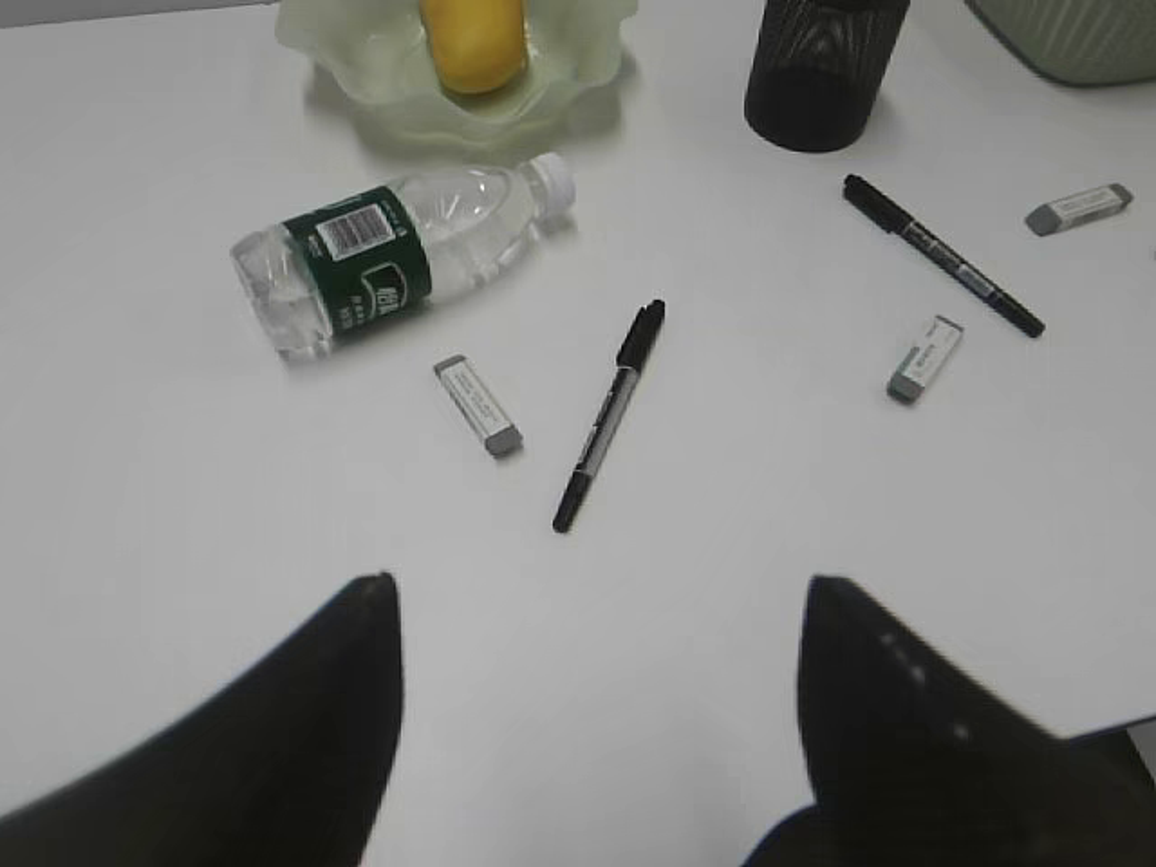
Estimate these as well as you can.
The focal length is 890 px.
Question: whats closer to the camera the bottle at pixel 351,262 or the pen at pixel 860,194
A: the bottle
B: the pen
Answer: A

Question: Set the gripper width for the bottle at pixel 351,262: how wide is it?
A: 58 millimeters
B: 124 millimeters
Answer: A

Question: Could you estimate how far the eraser at pixel 466,389 is from the camera?
A: 758 millimeters
B: 421 millimeters
C: 234 millimeters
Answer: B

